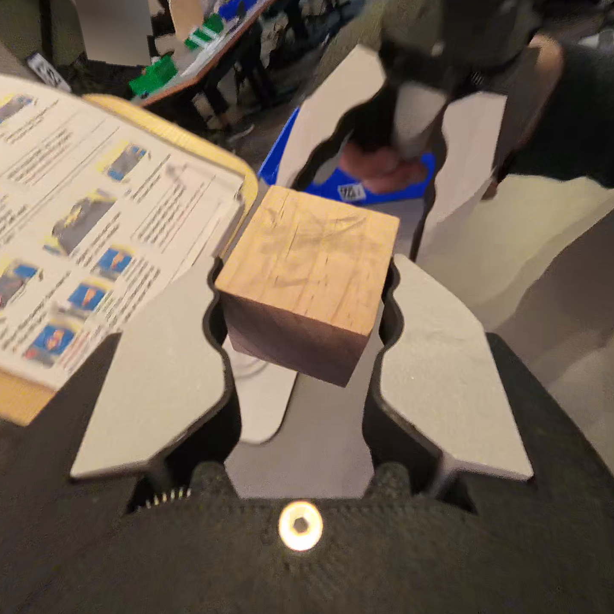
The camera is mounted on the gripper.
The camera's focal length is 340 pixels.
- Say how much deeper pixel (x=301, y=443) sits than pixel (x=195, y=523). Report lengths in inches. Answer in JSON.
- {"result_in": 12.9}
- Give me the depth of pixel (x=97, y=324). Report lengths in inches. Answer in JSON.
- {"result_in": 11.6}
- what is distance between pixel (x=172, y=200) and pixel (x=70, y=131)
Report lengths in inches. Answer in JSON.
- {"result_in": 5.3}
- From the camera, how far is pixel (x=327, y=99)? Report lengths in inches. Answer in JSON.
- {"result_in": 6.7}
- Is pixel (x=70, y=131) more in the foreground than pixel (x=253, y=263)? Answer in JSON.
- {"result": false}
